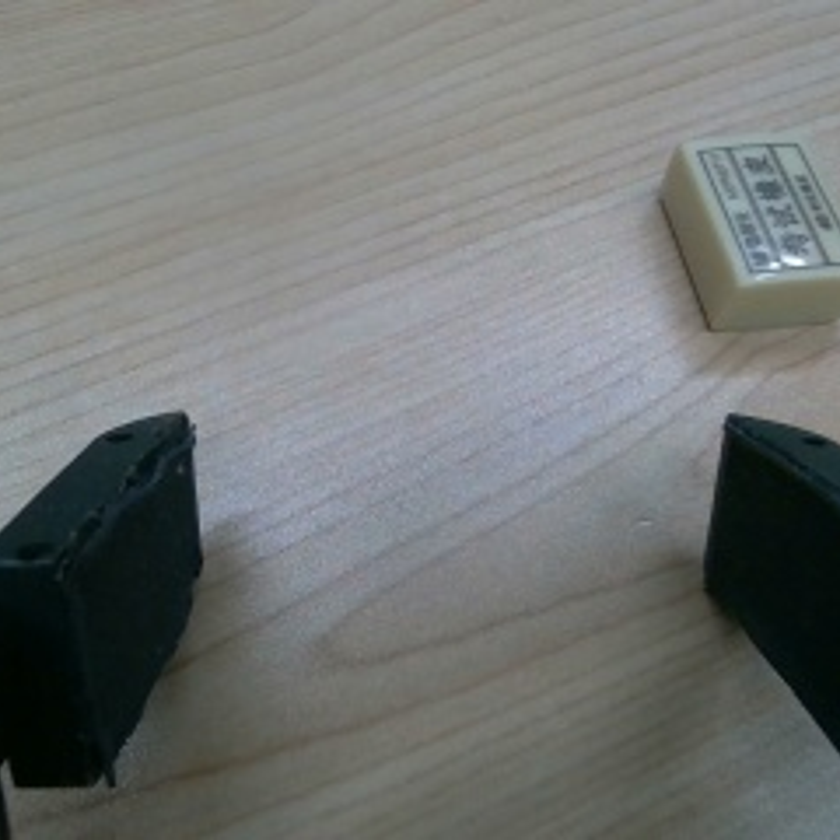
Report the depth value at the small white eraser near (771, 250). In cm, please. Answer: 11.7cm
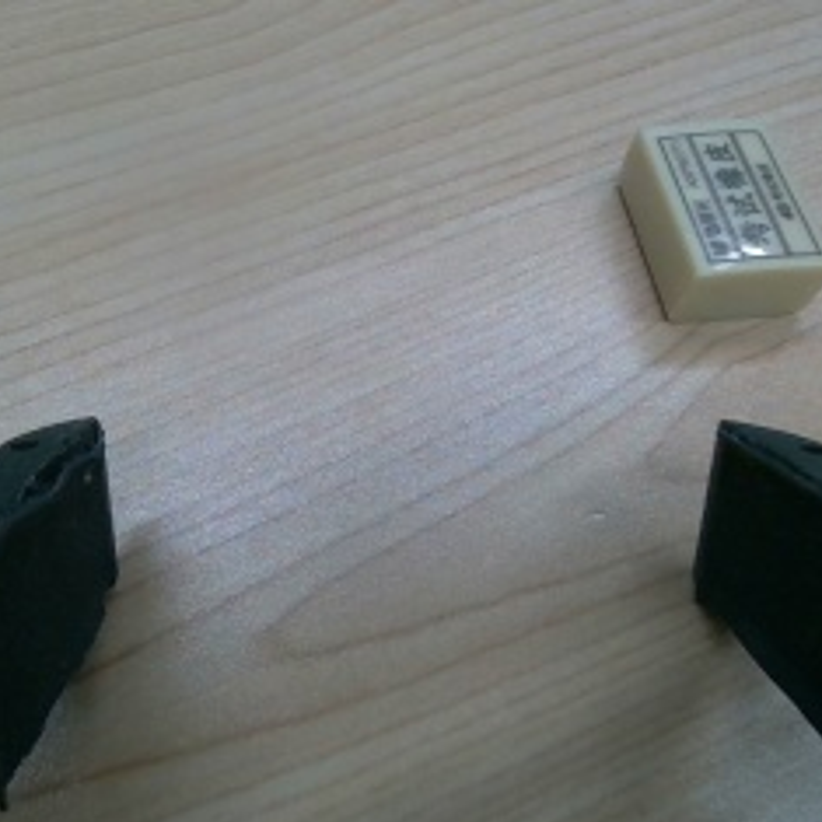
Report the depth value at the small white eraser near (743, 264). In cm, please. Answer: 11.2cm
